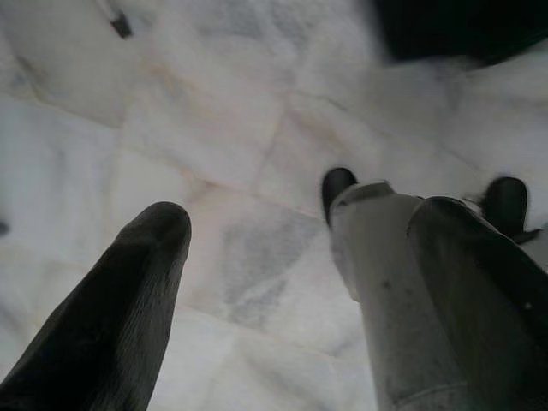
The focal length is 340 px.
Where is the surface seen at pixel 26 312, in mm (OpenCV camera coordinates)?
(-487, 203, 658)

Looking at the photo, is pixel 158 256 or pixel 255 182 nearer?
pixel 158 256

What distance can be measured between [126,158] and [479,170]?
24.05 inches

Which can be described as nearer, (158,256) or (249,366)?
(158,256)

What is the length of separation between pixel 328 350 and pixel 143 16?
671 mm

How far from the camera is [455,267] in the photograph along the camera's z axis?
0.079 m

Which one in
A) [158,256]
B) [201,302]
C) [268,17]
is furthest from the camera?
[201,302]

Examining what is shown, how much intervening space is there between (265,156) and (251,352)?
367 millimetres

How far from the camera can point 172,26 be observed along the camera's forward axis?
0.563 meters

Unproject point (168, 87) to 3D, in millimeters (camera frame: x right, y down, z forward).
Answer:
(-184, -202, 578)

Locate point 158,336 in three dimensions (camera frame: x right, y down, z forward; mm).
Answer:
(-26, 29, 76)

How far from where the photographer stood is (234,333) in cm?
64.5

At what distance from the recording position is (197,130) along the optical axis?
23.03 inches

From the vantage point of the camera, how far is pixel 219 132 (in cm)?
58.3

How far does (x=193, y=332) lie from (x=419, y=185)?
490 mm

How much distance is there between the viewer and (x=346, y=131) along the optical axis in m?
0.575

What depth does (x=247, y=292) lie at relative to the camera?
2.059 ft

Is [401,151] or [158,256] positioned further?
[401,151]

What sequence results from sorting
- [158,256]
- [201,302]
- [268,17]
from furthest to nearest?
[201,302]
[268,17]
[158,256]

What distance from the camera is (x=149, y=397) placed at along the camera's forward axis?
0.247 feet

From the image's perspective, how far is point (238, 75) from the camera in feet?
1.865

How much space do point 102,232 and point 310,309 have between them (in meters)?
0.405

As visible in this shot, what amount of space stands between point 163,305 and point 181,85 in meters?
0.564
